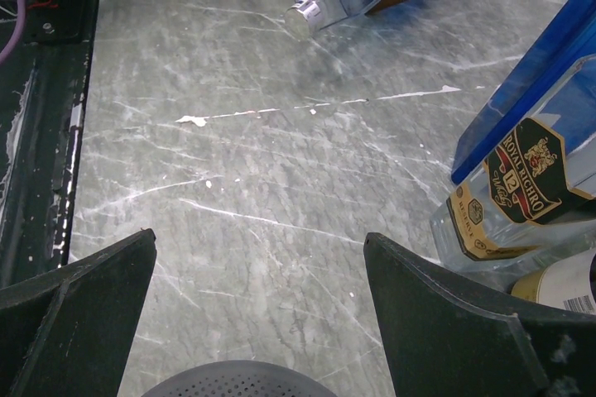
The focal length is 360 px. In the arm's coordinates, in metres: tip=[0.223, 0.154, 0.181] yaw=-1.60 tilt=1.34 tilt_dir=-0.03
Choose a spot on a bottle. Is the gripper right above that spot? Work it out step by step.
Bottle: pixel (573, 285)
Spot straight below the gripper: (265, 311)
Error right in the image ≈ 0.197 m
Error up in the image ≈ 0.002 m
Image right, in the arm's axes = (cos(yaw), sin(yaw)) = (cos(-1.60), sin(-1.60)) = (-0.029, -1.000)
Image up, in the arm's axes = (-sin(yaw), cos(yaw)) = (1.000, -0.029)
Move = error right * image right + error up * image up = 0.197 * (-0.029, -1.000) + 0.002 * (1.000, -0.029) = (-0.004, -0.197) m
Target = tip + move = (0.223, 0.154) + (-0.004, -0.197) = (0.219, -0.043) m
Distance to move = sqrt((-0.004)^2 + (-0.197)^2) = 0.197 m
Lined up (within 0.02 m)? 0.197 >= 0.02, so no
